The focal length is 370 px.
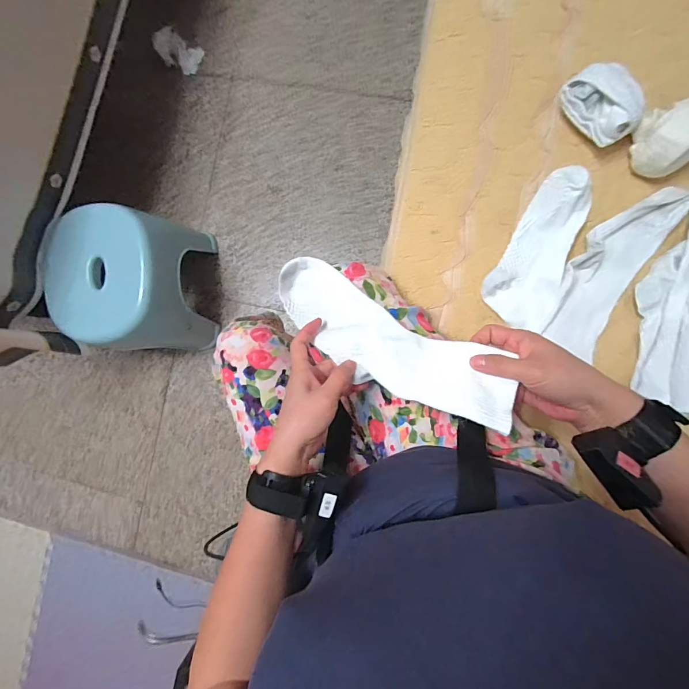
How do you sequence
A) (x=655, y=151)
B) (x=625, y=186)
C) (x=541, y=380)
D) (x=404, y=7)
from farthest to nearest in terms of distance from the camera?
1. (x=404, y=7)
2. (x=625, y=186)
3. (x=655, y=151)
4. (x=541, y=380)

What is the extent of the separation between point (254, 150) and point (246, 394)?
79.0 cm

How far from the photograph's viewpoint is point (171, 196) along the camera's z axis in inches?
39.01

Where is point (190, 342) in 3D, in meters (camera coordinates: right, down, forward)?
(-0.369, -0.005, 0.879)

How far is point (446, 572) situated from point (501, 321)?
33.7 centimetres

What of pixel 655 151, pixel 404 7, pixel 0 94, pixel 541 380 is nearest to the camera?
pixel 541 380

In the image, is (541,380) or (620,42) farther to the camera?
(620,42)

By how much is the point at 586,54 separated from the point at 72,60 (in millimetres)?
865

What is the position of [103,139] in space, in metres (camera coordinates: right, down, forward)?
(-0.628, -0.535, 0.953)

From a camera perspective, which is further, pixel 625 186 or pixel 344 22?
pixel 344 22

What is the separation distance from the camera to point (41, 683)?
1029 millimetres

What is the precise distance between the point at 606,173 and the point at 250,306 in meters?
0.794

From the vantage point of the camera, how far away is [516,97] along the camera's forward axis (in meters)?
0.488

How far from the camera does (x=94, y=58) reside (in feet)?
2.387

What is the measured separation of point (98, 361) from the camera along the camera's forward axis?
1.017 metres

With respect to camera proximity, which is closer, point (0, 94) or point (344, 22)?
point (0, 94)

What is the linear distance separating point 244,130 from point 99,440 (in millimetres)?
952

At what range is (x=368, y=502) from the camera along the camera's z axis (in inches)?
14.07

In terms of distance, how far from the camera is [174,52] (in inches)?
38.97

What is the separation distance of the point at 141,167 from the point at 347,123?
1.969 ft

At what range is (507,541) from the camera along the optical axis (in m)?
0.236

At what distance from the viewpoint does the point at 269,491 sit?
13.13 inches

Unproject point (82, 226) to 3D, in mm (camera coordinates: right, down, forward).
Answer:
(-528, -238, 737)
